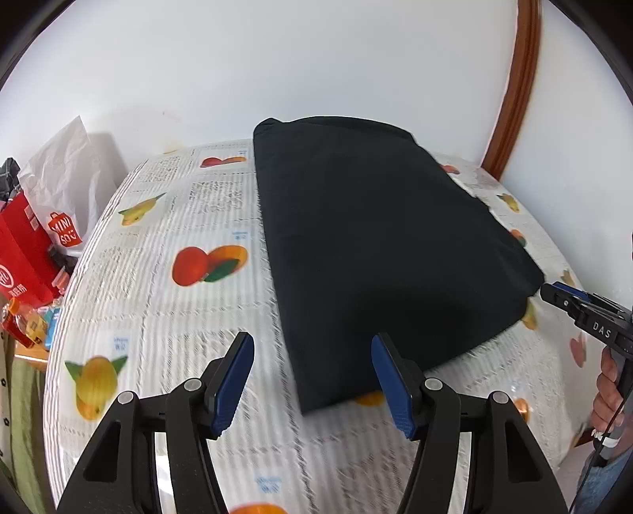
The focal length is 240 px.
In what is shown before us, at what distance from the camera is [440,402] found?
61 millimetres

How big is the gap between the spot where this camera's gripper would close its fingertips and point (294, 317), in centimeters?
4.0

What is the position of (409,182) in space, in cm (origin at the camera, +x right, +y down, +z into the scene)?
(10.5, -10.0, 23.9)

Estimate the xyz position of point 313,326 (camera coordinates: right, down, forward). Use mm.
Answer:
(0, 36, 161)

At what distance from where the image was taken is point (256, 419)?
0.449 feet

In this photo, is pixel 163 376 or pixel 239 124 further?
pixel 239 124

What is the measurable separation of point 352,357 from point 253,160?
36.7 cm

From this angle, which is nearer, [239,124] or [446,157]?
[239,124]

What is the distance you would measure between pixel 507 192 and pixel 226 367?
70.7cm

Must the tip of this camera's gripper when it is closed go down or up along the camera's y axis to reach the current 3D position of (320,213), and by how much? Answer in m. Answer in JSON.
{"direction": "up", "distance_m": 0.088}

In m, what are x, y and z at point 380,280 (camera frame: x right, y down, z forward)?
(0.049, 0.006, 0.172)

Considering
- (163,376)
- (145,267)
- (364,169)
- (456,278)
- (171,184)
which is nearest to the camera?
(163,376)

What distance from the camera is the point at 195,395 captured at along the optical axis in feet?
0.21

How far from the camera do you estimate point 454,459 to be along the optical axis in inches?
1.53

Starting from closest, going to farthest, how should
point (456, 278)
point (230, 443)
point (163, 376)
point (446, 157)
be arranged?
point (230, 443) < point (163, 376) < point (456, 278) < point (446, 157)

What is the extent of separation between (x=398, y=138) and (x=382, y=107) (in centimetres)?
23.9

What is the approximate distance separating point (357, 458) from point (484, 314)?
0.15 meters

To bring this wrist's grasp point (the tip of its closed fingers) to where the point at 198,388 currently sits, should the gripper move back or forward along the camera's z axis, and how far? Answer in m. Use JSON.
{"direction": "back", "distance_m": 0.062}

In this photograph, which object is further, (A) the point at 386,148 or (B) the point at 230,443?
(A) the point at 386,148

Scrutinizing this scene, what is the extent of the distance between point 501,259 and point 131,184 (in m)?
0.55

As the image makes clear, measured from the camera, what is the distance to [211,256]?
232mm

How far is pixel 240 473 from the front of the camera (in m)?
0.11

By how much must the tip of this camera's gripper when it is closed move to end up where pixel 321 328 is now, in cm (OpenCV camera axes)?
(0.5, 0.2, 2.8)

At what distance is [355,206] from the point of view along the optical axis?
0.22 meters

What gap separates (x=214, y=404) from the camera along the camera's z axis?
6.5 cm

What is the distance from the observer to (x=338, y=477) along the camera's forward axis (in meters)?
0.12

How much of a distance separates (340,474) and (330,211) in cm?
21.3
